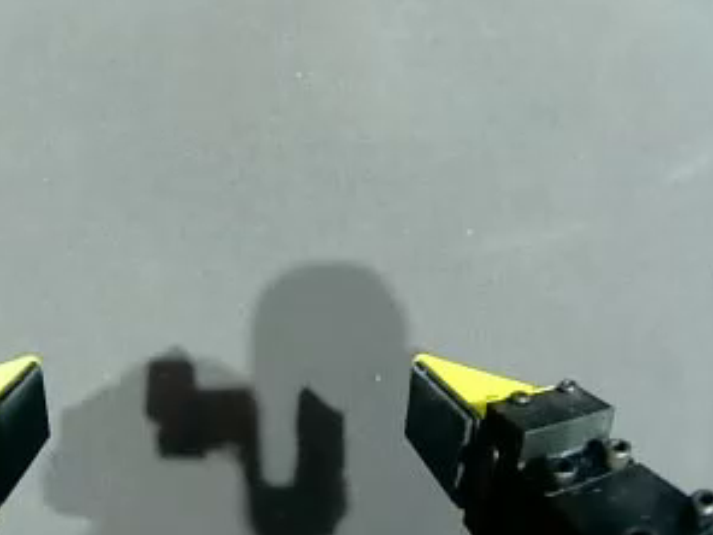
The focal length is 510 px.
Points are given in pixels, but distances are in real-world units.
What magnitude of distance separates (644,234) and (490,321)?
128 mm

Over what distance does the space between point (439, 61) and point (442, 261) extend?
0.120 meters

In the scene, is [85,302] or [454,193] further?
[454,193]

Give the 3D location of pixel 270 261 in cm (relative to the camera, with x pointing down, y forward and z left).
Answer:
(-0.3, 24.0, 4.0)

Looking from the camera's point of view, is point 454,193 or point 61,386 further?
point 454,193

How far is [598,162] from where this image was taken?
29.3 cm

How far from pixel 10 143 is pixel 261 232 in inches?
5.75

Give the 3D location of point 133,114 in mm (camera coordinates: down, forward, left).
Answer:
(-79, 240, 115)

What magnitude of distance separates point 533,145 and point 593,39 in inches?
4.70

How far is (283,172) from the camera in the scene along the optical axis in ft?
0.822

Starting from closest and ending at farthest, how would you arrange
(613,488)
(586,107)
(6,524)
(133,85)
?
(613,488) → (6,524) → (133,85) → (586,107)

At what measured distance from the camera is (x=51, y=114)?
9.05 inches

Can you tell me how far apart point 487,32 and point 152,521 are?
0.333m

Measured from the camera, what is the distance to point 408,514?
0.228m

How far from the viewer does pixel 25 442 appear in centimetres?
8.6

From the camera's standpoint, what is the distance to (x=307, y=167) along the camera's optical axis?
254mm

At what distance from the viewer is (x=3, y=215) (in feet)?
0.702

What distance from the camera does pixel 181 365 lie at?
0.221 metres

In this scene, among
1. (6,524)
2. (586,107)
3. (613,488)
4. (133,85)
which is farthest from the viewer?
(586,107)

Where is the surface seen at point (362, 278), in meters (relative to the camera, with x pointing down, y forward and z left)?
(0.005, 0.248, -0.003)

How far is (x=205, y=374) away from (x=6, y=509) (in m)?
0.125

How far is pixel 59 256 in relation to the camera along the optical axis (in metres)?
0.217

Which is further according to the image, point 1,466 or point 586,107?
point 586,107
